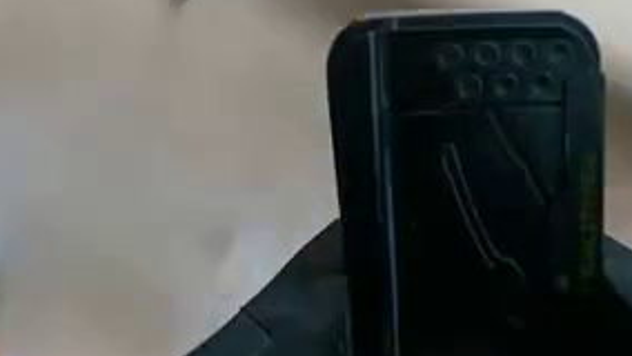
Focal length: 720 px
Compute the depth of the point at (274, 90) in camera coordinates. [centimeters] Number only. -> 45.7
For the dark rectangular spice tin near (466, 248) and the point at (99, 165), whose distance to the camera is larger? -> point at (99, 165)
Depth estimate for the point at (595, 294), please. [centimeters] Number only. -> 8.0
Give me the direct distance from the point at (250, 261) to the point at (274, 90). [centimeters] Number only. -> 10.9
